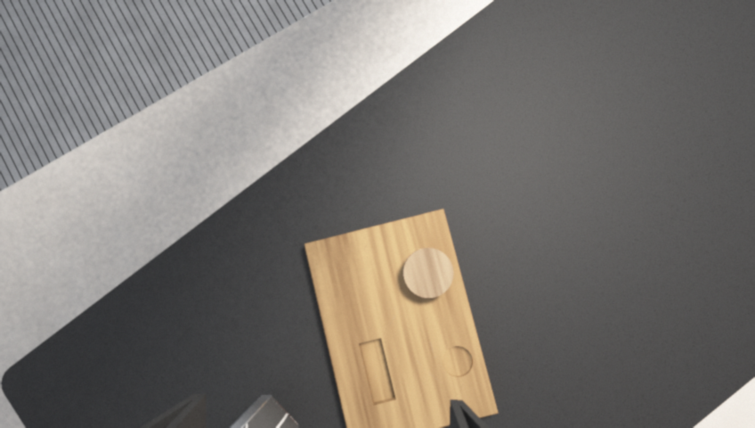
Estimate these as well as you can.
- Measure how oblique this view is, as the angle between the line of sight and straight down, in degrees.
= 6
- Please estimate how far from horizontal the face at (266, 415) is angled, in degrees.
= 73
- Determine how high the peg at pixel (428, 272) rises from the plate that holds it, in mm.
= 14
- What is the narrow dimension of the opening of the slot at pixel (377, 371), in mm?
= 16
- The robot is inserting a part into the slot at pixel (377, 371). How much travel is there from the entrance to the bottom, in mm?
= 7
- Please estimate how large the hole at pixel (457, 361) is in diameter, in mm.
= 21
